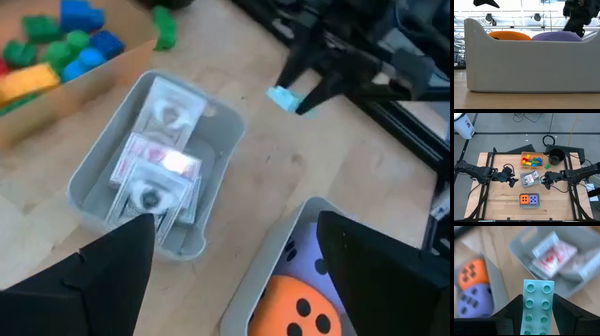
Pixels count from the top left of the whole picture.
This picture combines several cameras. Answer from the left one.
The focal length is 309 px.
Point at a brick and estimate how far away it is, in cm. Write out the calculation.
Location: (283, 99)
Endpoints: (267, 91), (299, 105)
Size in the image = sqrt((299 - 267)^2 + (105 - 91)^2) = 35 px
Actual size ≈ 3.8 cm
Depth = focal length * actual size / size in the image = 309 * 3.8 / 35 = 33.5 cm
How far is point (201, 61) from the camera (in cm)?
51.3
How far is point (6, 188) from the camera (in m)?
0.326
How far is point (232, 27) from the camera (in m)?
0.583
